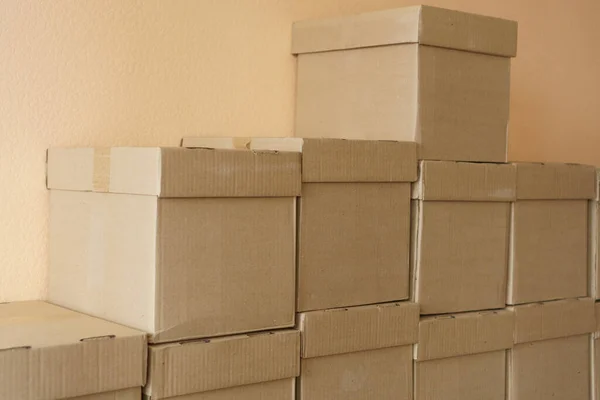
**Question:** How far from the camera would you say the packing tape strip at (101, 169) is?
**Answer:** 2.16 m

**Question:** Looking at this picture, how long is the box lid at (175, 171)?
**Answer:** 0.40 m

**Question:** how far away is the box lid at (175, 171) from the camera in this shot
**Answer:** 2.03 m

